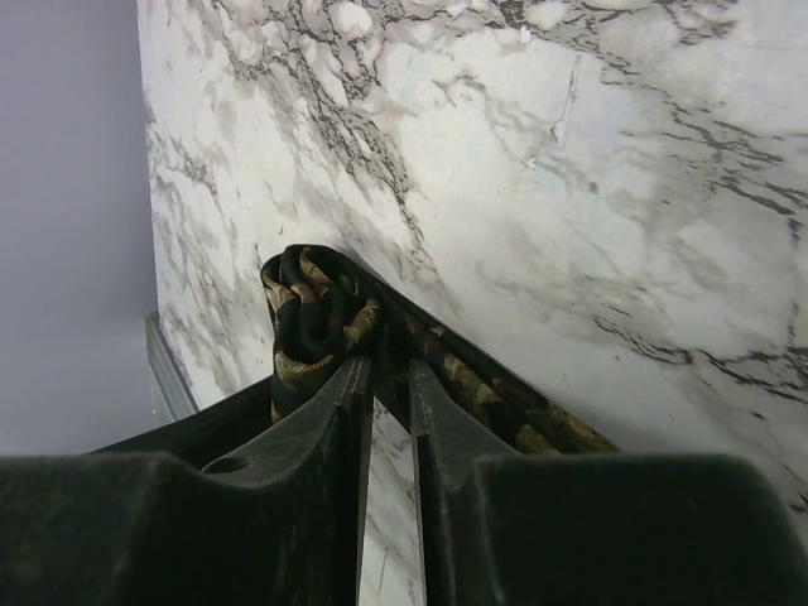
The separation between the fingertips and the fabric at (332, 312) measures 2.6 cm.
